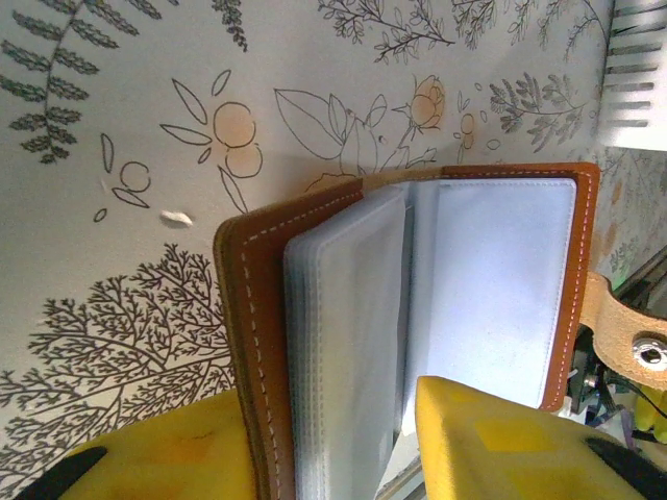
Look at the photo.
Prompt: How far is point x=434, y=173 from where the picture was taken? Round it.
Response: 0.14 m

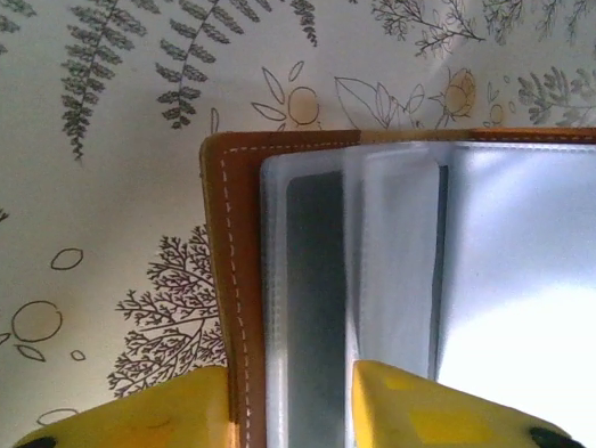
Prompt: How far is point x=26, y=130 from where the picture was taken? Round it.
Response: 0.08 m

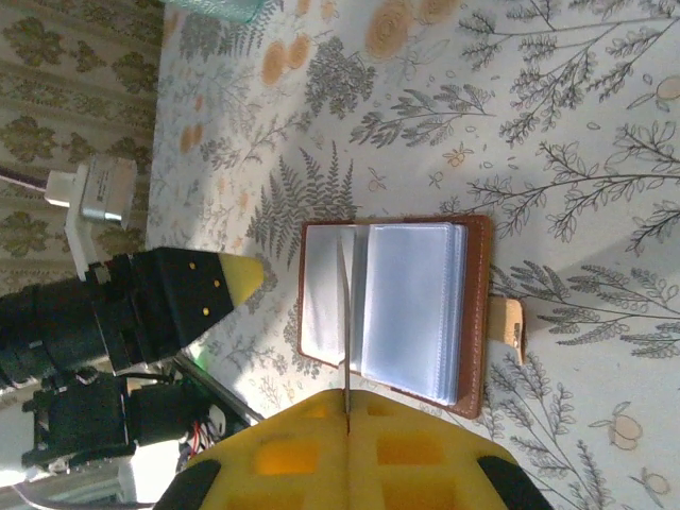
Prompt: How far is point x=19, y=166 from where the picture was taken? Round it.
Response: 0.61 m

